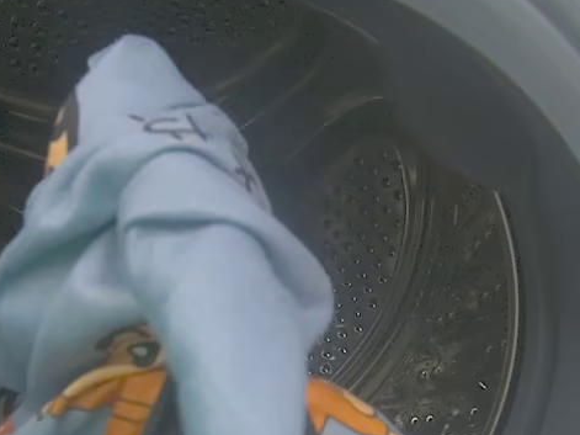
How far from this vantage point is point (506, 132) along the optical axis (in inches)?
6.48

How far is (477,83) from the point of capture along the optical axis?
0.509ft

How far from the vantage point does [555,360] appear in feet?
0.663

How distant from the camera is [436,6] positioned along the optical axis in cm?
13.7
